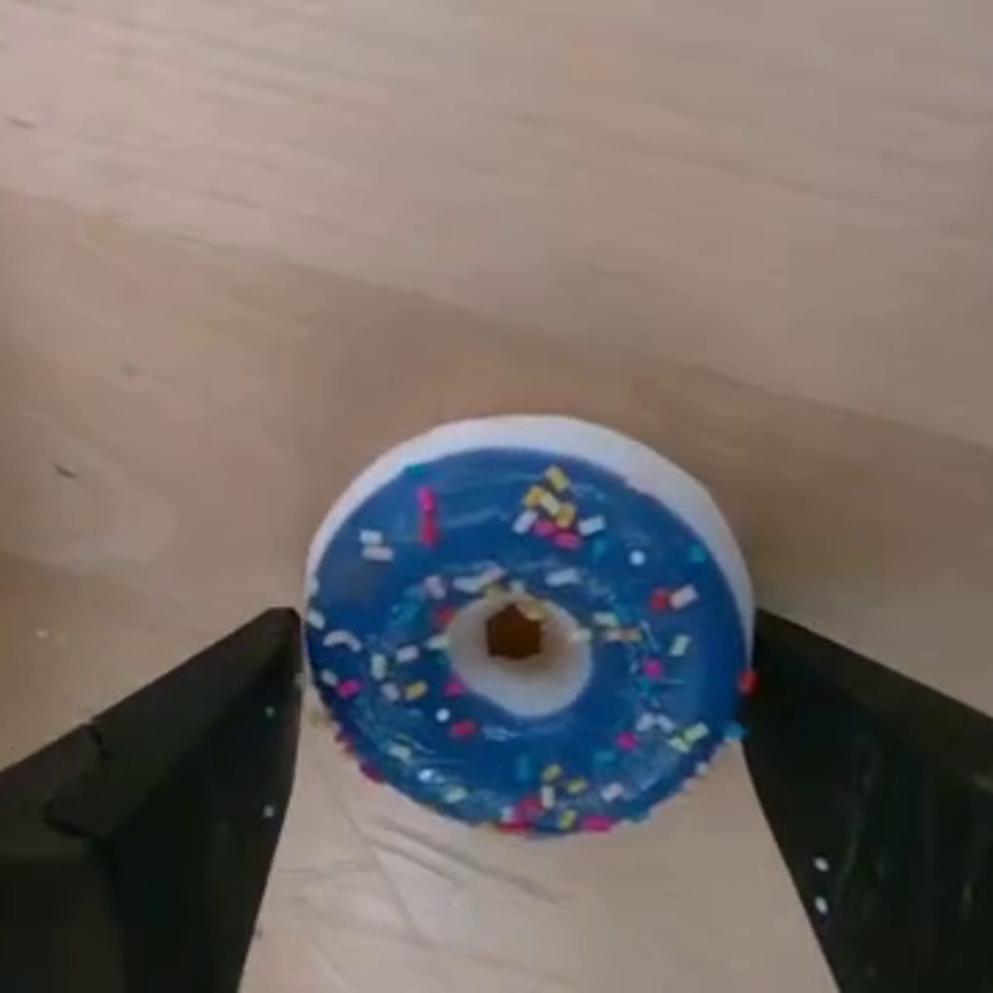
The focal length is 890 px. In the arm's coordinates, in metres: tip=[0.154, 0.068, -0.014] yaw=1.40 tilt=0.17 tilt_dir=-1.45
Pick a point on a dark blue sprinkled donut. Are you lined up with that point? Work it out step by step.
Dark blue sprinkled donut: pixel (522, 627)
Going straight down, the gripper lands at: (540, 648)
Offset right in the image ≈ -0.002 m
Offset up in the image ≈ 0.009 m
Image right, in the arm's axes = (cos(yaw), sin(yaw)) = (cos(1.40), sin(1.40)) = (0.170, 0.985)
Image up, in the arm's axes = (-sin(yaw), cos(yaw)) = (-0.985, 0.170)
Move = offset right × image right + offset up × image up = -0.002 × (0.170, 0.985) + 0.009 × (-0.985, 0.170) = (-0.009, 0.000) m
Goal = tip + move = (0.154, 0.068) + (-0.009, 0.000) = (0.145, 0.068) m
Length of the move = √((-0.009)² + 0.000²) = 0.009 m
Lined up (within 0.02 m)? 0.009 < 0.02, so yes
